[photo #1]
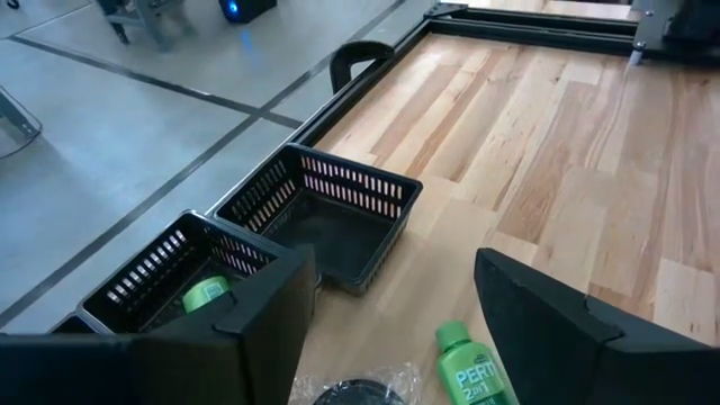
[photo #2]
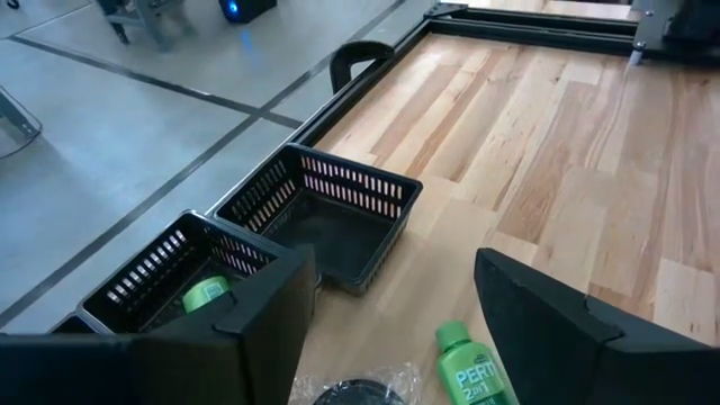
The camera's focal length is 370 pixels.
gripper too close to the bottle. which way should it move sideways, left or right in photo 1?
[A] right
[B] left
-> [B]
